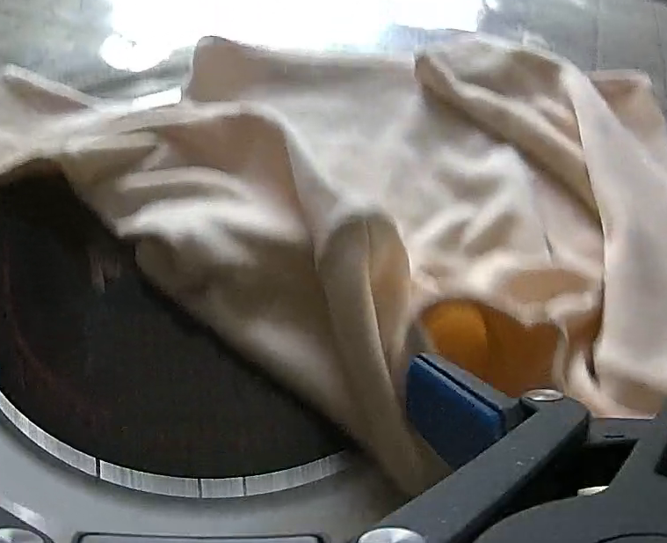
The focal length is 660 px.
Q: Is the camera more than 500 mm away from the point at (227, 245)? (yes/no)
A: no
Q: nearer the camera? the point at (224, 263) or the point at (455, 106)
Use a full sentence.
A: Between the point at (224, 263) and the point at (455, 106), the one more in the foreground is the point at (224, 263).
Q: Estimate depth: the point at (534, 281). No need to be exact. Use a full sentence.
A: Along the camera's viewing axis, the point at (534, 281) is 237 mm out.
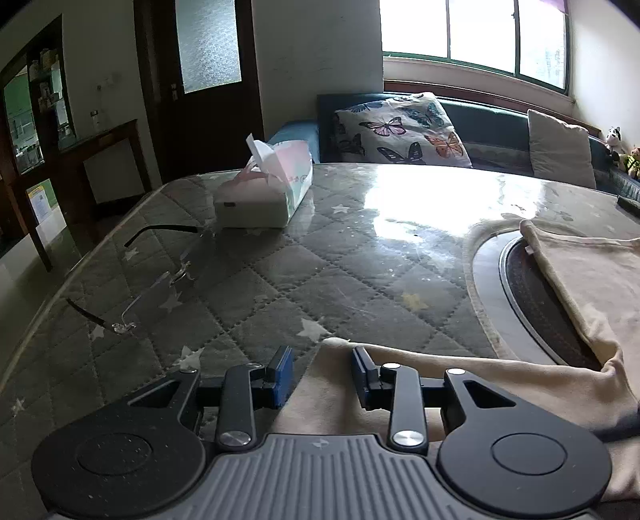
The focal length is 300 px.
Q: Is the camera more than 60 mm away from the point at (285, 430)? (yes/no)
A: yes
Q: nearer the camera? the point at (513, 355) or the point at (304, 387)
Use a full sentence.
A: Between the point at (513, 355) and the point at (304, 387), the one more in the foreground is the point at (304, 387).
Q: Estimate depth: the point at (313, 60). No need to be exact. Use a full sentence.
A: Along the camera's viewing axis, the point at (313, 60) is 1444 mm out.
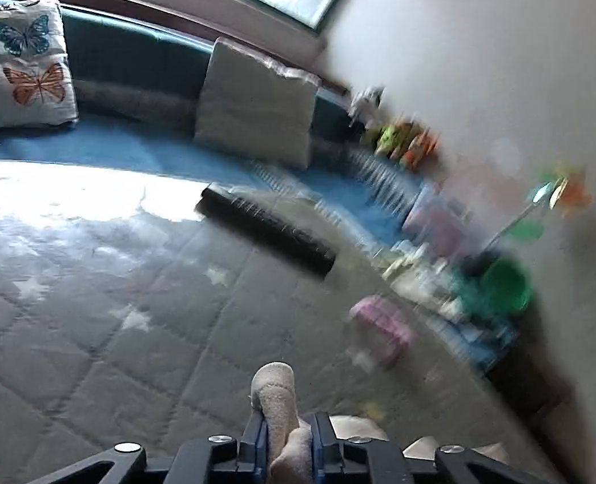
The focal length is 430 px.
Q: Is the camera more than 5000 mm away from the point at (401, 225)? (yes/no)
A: no
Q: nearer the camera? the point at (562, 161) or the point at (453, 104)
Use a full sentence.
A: Between the point at (562, 161) and the point at (453, 104), the one more in the foreground is the point at (562, 161).
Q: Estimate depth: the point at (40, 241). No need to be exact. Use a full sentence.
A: Along the camera's viewing axis, the point at (40, 241) is 280 mm out.
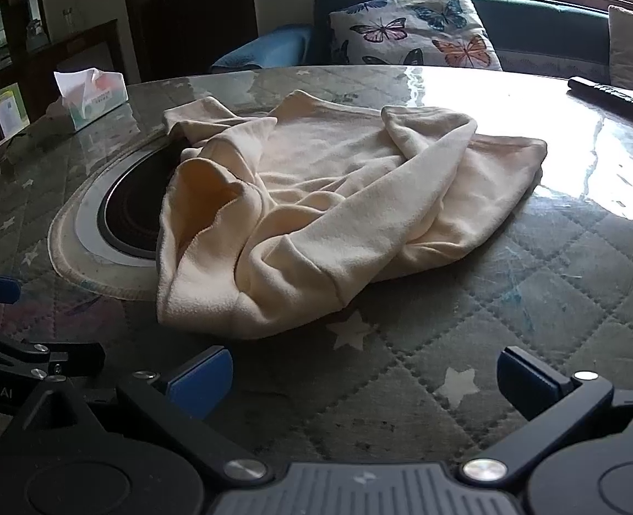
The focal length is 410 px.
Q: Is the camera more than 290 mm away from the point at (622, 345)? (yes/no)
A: no
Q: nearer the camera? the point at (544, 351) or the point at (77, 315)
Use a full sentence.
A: Between the point at (544, 351) and the point at (77, 315), the one more in the foreground is the point at (544, 351).
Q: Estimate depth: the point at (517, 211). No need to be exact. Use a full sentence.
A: Along the camera's viewing axis, the point at (517, 211) is 261 mm out.
